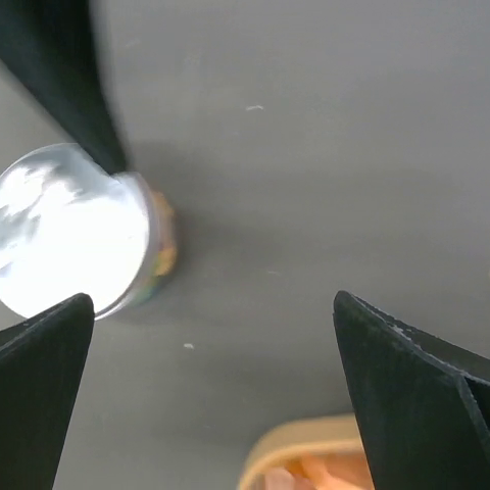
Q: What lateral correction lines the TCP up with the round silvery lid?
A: Left 6.9 centimeters
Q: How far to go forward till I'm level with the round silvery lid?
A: 4.4 centimeters
